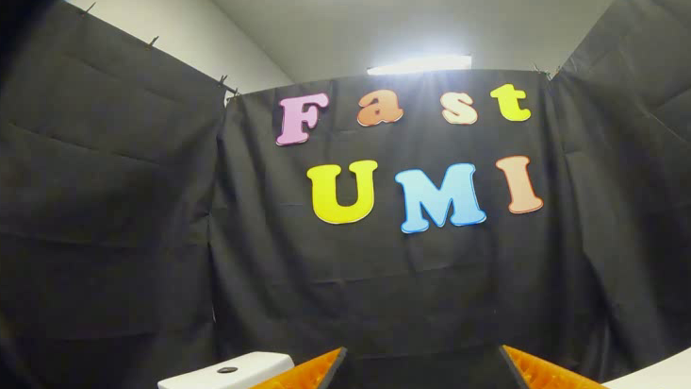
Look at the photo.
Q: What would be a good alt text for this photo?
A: Colorful letters spelling "Fast UMI" on a black curtain, with orange gripper fingers at the bottom edge.
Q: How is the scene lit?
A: A bright overhead light glares at the top of the view, above the hanging cloth.
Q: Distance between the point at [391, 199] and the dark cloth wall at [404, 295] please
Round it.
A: Roughly 0.5 metres in a straight line.
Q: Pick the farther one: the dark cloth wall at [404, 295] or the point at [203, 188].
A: The point at [203, 188] is further away.
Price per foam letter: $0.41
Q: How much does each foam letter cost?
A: $0.41
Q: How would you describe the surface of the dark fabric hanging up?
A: Plain with creases and folds
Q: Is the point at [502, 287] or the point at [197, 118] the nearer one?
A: The point at [502, 287] is nearer the lens.
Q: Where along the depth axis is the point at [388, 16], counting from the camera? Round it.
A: 2.5 metres from the camera.
